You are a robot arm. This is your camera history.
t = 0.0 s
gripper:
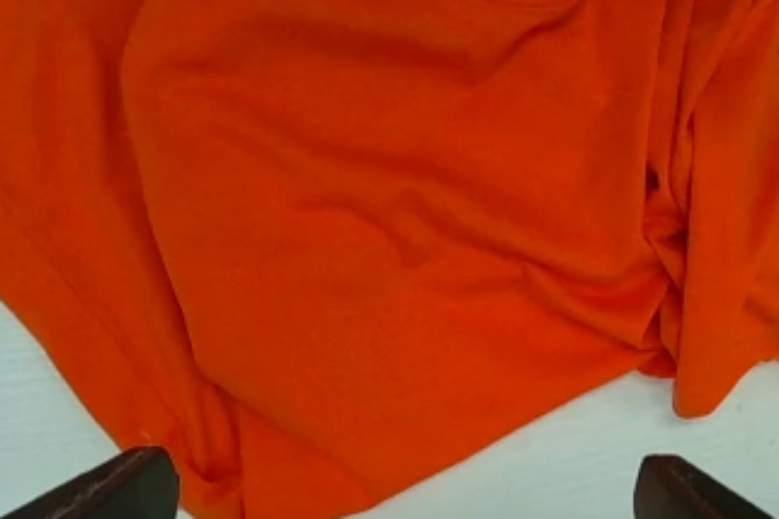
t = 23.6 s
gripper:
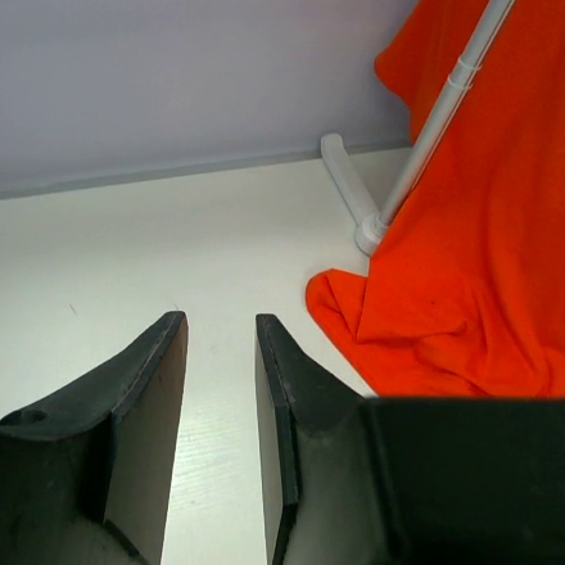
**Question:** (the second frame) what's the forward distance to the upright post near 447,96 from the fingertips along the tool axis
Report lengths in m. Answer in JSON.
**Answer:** {"value_m": 0.346}

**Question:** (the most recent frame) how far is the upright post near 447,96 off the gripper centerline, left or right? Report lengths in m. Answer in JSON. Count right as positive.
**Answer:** {"right_m": 0.205}

